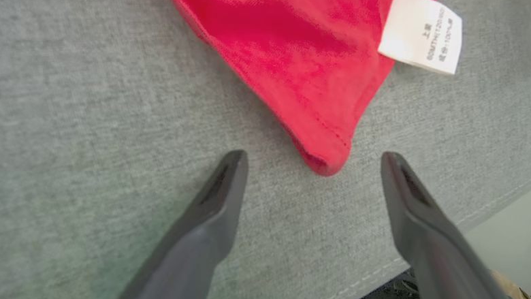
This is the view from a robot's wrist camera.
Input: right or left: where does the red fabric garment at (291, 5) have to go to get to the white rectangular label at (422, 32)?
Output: Right
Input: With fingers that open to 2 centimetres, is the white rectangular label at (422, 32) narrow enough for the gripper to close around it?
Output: No
